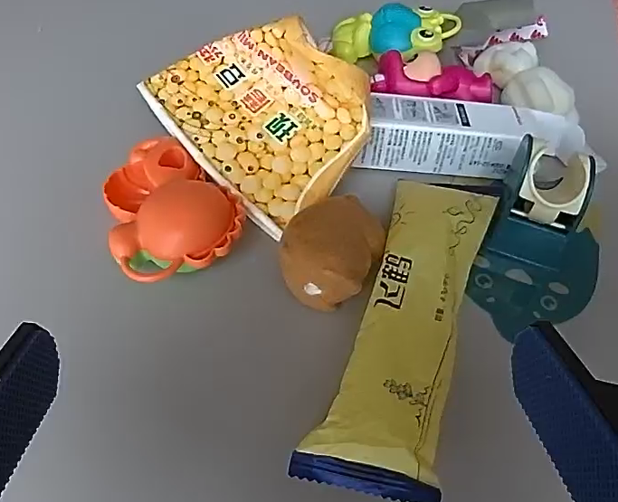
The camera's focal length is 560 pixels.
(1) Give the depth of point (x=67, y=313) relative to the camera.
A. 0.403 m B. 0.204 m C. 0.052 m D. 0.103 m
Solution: B
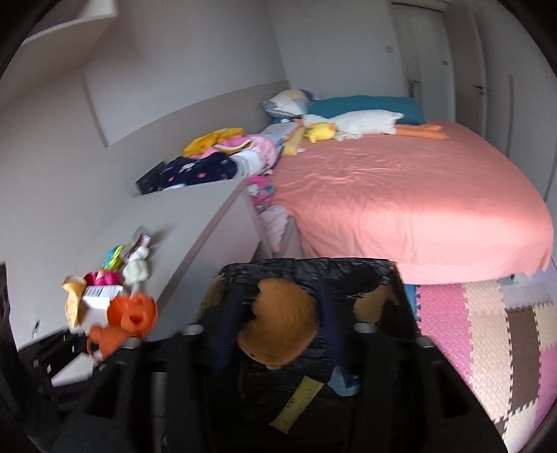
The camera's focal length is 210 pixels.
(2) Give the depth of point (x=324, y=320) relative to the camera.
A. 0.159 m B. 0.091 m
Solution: B
